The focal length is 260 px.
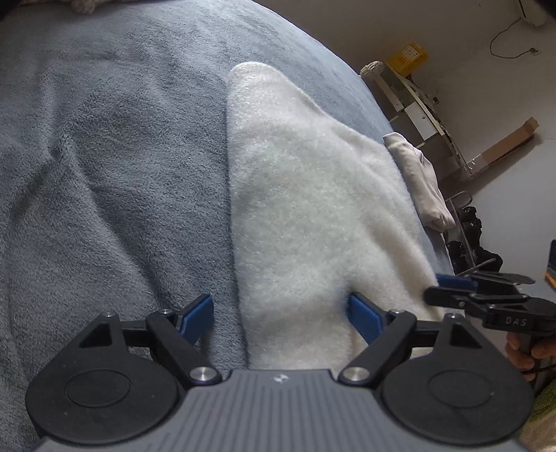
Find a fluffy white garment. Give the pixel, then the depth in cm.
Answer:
[306,209], 17.3 cm

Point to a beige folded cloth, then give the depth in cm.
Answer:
[420, 181], 52.7 cm

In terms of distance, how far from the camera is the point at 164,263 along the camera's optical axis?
0.477 feet

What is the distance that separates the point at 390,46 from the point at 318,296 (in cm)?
199.2

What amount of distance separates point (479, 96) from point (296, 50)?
1740 millimetres

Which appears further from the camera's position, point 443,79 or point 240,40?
point 443,79

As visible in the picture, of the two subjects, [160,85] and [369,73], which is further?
[369,73]

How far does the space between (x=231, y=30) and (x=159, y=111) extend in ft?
1.053

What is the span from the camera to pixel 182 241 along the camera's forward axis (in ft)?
0.522

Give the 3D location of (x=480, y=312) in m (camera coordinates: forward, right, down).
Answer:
(0.163, 0.168, 0.063)

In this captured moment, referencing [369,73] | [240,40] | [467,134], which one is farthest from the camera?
[467,134]

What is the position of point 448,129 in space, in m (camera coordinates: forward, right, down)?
(1.499, 1.243, -0.798)

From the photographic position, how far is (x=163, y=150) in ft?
0.573

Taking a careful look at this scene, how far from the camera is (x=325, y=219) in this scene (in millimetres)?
174

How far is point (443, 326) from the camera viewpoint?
3.05 inches

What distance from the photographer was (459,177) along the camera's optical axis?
1.374 meters

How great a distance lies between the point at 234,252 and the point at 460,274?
1.467 metres

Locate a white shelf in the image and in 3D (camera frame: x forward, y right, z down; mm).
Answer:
(417, 104), at (1267, 838, -806)

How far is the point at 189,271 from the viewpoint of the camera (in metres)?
0.155

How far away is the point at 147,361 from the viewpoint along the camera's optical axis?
6.0 cm

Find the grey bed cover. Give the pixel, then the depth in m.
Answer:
(115, 167), 0.144 m
